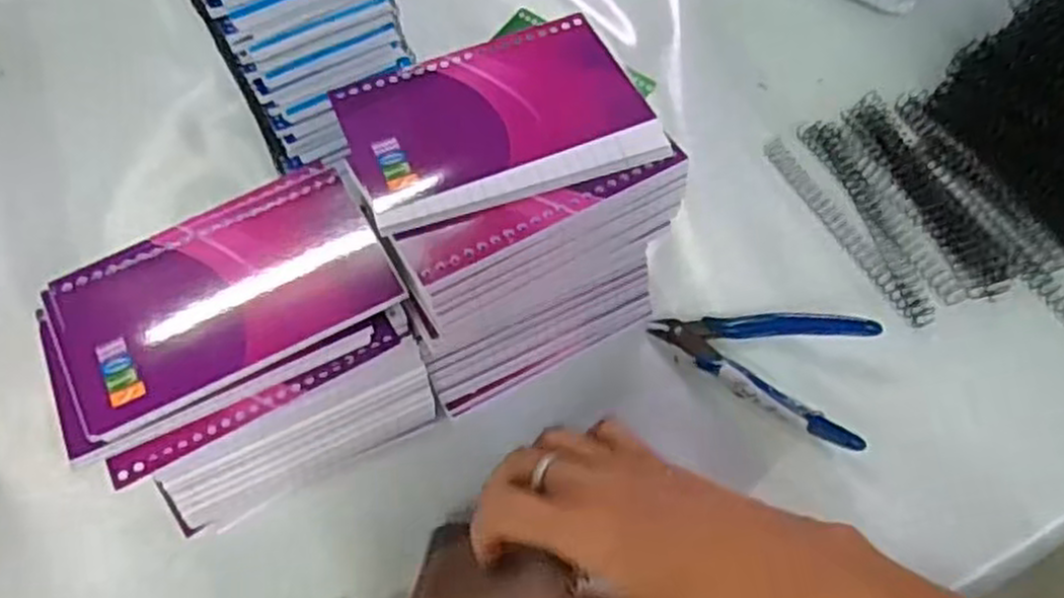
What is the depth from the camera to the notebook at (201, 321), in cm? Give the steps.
Opposite edges: (63, 368), (374, 229)
True size parallel to the image plane ≈ 14.7 cm
Size in pixels = sqrt((374 - 63)^2 + (368 - 229)^2) = 341 px
Focal length ≈ 800 px
Depth = focal length * true size / size in pixels = 800 * 14.7 / 341 = 34.5 cm
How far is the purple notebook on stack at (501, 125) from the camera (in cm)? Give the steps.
Opposite edges: (347, 165), (633, 84)
True size parallel to the image plane ≈ 13.3 cm
Size in pixels = sqrt((633 - 347)^2 + (165 - 84)^2) = 297 px
Depth = focal length * true size / size in pixels = 800 * 13.3 / 297 = 35.8 cm
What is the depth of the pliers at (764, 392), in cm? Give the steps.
Opposite edges: (649, 322), (865, 449)
True size parallel to the image plane ≈ 13.5 cm
Size in pixels = sqrt((865 - 649)^2 + (449 - 322)^2) = 251 px
Depth = focal length * true size / size in pixels = 800 * 13.5 / 251 = 43.0 cm
